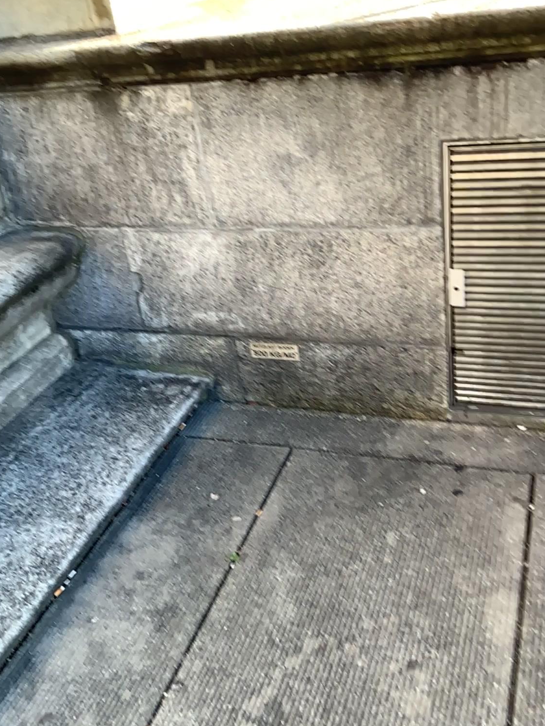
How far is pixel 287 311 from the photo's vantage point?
256 cm

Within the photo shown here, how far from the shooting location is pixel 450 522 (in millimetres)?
2174

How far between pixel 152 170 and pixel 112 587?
1.28 metres

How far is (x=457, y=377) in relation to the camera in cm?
246

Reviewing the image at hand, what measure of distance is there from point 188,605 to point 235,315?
100 cm

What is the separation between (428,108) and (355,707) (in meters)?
1.49

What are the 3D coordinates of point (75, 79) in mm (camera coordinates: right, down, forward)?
(-612, -883, 2349)

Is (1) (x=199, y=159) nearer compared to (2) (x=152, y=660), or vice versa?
(2) (x=152, y=660)

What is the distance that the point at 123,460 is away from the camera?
244 centimetres

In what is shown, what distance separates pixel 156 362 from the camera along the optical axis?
2.87 meters

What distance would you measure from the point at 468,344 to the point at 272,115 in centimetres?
91

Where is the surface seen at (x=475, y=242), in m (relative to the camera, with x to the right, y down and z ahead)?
(0.58, -0.35, 2.20)

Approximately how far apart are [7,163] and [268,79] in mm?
1060

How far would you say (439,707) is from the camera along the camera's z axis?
1.68 m

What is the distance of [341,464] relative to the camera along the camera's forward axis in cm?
247

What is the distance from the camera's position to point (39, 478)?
94.9 inches

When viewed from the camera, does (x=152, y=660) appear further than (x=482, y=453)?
No

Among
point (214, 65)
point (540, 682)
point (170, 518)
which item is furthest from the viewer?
point (170, 518)

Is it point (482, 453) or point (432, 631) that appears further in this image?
point (482, 453)

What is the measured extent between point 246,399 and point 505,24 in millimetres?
1497

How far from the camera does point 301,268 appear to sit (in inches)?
96.6

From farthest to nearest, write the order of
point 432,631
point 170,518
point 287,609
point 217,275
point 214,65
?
point 217,275
point 170,518
point 214,65
point 287,609
point 432,631

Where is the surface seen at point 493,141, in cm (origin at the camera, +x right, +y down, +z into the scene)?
(59, -59, 203)
